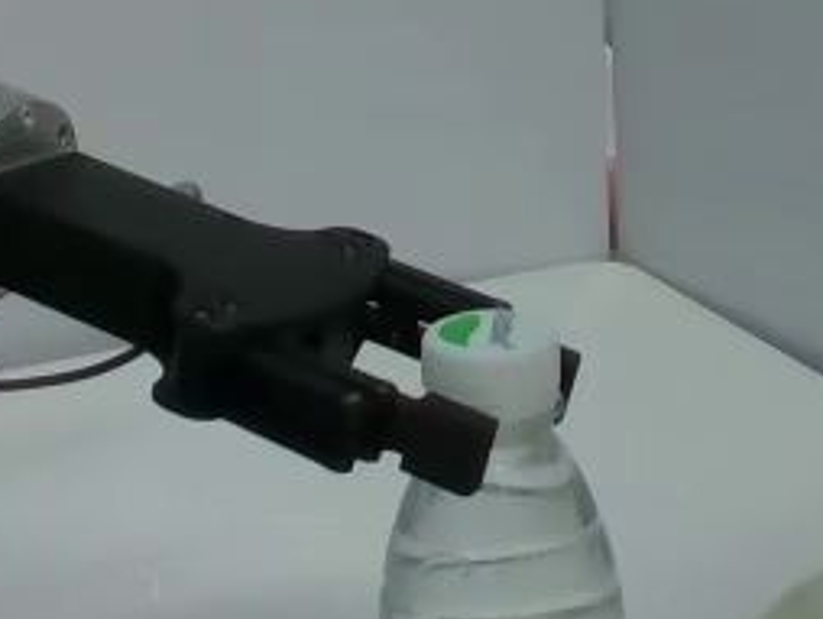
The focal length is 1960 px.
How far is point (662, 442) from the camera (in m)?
0.819
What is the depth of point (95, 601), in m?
0.706
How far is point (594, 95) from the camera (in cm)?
101.7
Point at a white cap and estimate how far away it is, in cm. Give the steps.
Pixel: (494, 361)
Edge pixels: (422, 366), (558, 366)
Apparent size = 558 − 422 = 136 px
Physical size ≈ 3.1 cm
Depth = focal length × physical size ÷ apparent size = 1960 × 3.1 ÷ 136 = 44.7 cm
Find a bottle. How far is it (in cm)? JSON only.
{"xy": [503, 588], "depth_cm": 44.8}
